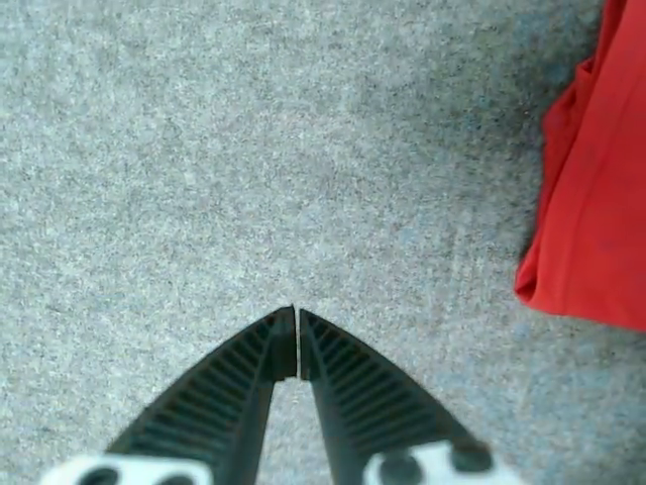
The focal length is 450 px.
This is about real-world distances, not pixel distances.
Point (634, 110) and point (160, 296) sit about 24.0 cm from each other.
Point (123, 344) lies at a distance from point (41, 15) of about 17.8 cm.
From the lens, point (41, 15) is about 22.9 cm away.
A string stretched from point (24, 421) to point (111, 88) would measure 21.0 cm.
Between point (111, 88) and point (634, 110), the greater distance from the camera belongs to point (111, 88).
